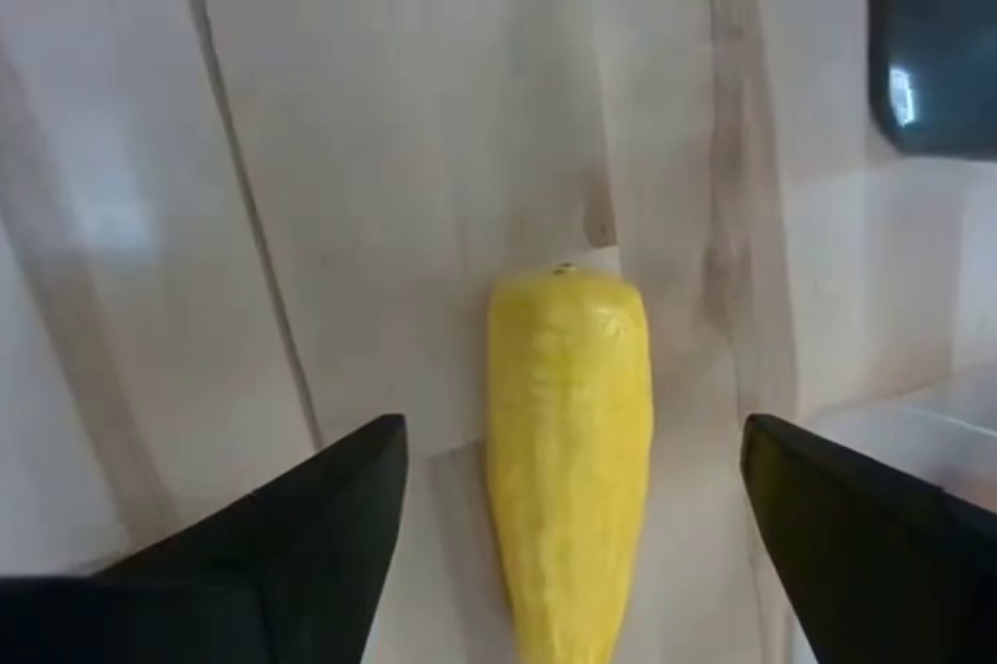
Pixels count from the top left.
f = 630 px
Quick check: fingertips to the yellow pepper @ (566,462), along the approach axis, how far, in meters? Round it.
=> 0.03
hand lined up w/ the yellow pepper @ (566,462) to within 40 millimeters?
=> Yes
